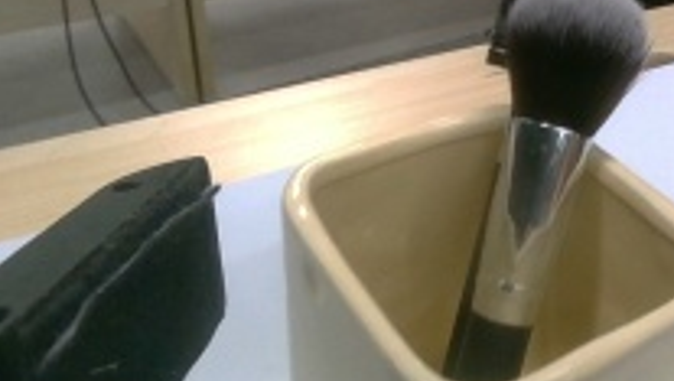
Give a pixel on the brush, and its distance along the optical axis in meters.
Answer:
(542,177), 0.166 meters

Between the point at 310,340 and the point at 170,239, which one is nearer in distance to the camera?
the point at 170,239

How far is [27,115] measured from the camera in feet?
4.889

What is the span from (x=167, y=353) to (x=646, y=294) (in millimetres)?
128

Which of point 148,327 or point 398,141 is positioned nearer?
point 148,327

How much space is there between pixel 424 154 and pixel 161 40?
1.445 meters

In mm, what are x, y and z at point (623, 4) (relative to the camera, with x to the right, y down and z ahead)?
(68, -44, 157)

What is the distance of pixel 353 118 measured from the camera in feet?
1.364

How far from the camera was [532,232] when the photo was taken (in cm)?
16.9

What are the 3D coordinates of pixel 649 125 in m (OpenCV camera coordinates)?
(0.176, -0.036, 0.375)

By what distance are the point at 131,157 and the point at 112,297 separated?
0.325 metres

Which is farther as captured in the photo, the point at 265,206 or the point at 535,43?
the point at 265,206

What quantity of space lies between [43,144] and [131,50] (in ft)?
4.013

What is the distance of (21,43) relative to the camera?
1539mm

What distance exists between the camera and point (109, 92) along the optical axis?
1.538 meters

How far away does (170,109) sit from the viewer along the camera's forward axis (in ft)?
5.086

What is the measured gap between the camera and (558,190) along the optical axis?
166 mm

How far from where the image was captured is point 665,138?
0.366 m
